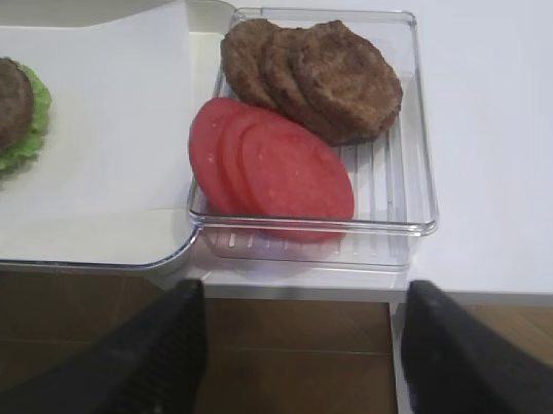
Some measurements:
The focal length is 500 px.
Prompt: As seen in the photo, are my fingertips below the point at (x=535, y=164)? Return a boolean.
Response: True.

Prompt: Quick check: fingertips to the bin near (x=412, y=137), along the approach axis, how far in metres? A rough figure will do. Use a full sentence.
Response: Only counting the approach direction, the bin near (x=412, y=137) is forward of the fingertip plane by 0.25 m.

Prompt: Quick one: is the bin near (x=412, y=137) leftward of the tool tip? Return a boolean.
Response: false

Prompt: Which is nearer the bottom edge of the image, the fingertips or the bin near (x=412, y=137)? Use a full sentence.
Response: The fingertips are nearer the bottom of the image than the bin near (x=412, y=137).

